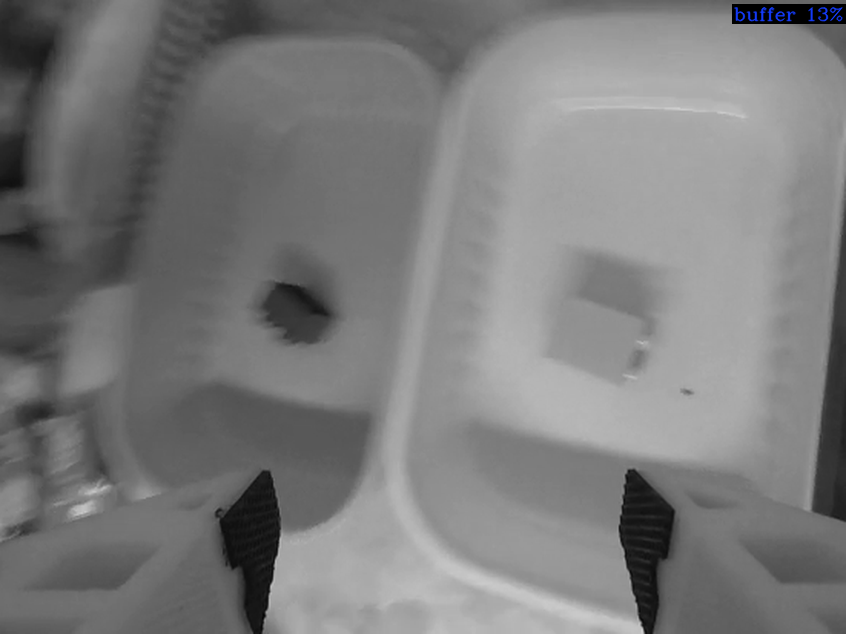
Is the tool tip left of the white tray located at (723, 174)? Yes.
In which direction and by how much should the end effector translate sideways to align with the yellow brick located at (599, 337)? Right 6.8 centimetres.
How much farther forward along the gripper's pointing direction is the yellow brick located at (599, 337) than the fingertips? About 16.2 centimetres.
